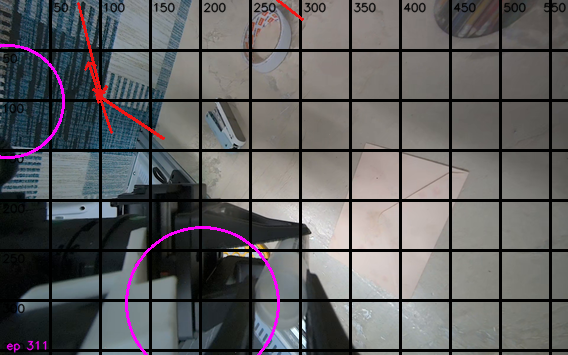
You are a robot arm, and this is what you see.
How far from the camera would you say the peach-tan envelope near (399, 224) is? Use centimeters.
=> 25.2
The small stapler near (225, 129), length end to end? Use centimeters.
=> 9.3
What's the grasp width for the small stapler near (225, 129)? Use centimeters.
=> 4.9
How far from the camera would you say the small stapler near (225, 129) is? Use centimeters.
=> 37.3
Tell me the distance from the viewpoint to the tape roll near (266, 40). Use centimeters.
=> 35.7
